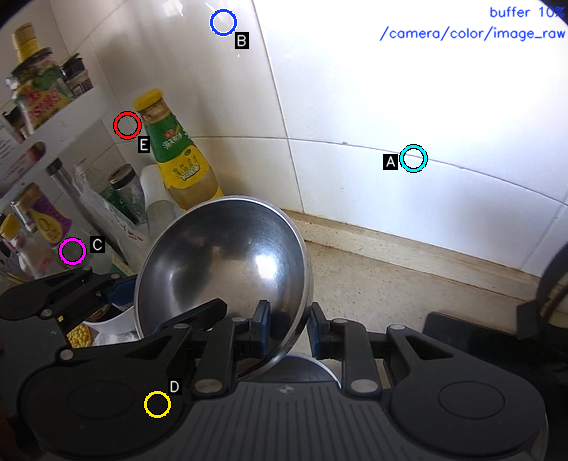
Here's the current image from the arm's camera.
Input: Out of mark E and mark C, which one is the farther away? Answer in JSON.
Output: {"result": "mark E"}
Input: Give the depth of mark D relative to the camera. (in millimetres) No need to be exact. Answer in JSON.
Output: {"result_mm": 44}
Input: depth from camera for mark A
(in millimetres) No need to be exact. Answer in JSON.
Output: {"result_mm": 224}
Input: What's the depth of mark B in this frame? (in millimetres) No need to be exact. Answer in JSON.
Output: {"result_mm": 186}
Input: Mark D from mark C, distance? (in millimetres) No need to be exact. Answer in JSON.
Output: {"result_mm": 293}
